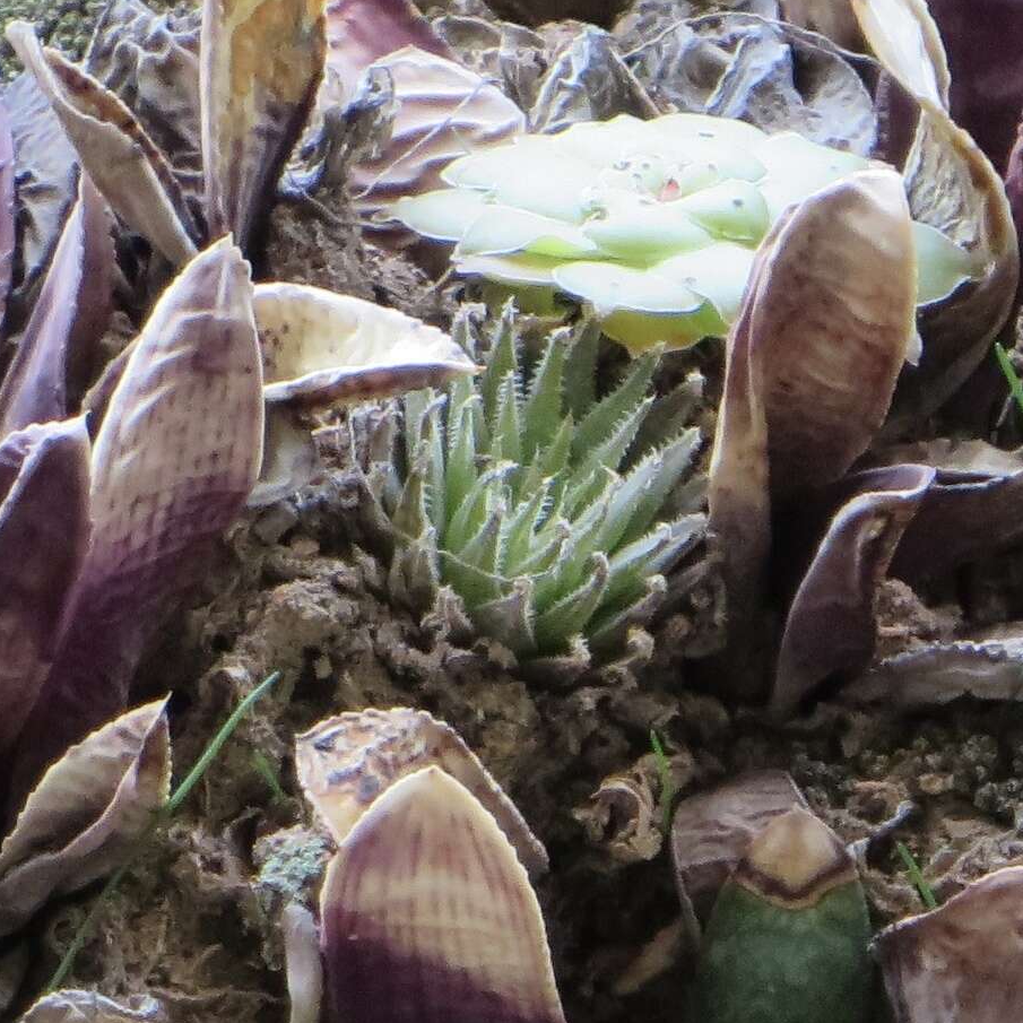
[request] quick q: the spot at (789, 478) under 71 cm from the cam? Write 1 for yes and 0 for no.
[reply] 1
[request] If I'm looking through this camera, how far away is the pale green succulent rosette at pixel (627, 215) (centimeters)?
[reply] 52.9
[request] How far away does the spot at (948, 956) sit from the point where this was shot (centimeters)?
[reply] 47.2
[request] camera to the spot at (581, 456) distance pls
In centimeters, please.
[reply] 52.6
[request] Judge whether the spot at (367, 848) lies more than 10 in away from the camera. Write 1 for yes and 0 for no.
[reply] 1
